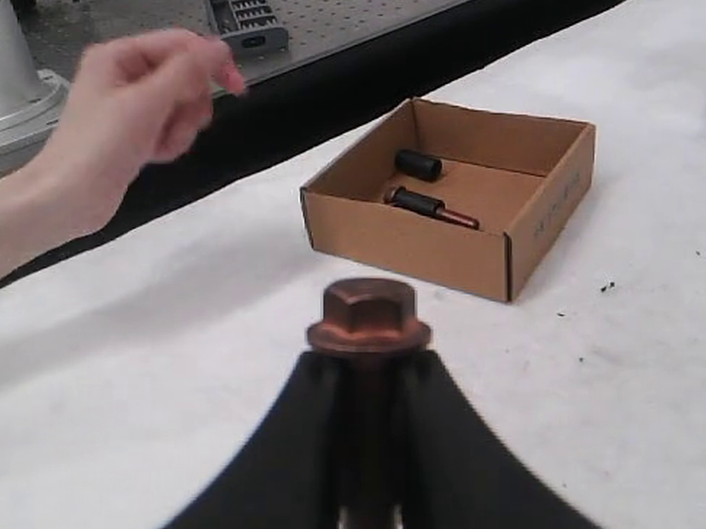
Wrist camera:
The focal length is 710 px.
farthest of the point at (316, 470) and the point at (416, 271): the point at (416, 271)
closer: the point at (328, 328) or the point at (116, 51): the point at (328, 328)
the point at (550, 222) depth (from camera): 45.5 centimeters
the point at (618, 492) observed depth: 32.2 centimeters
direct distance the point at (316, 470)–the point at (550, 222): 39.8 centimeters
viewer distance to the point at (597, 250): 45.9 centimeters
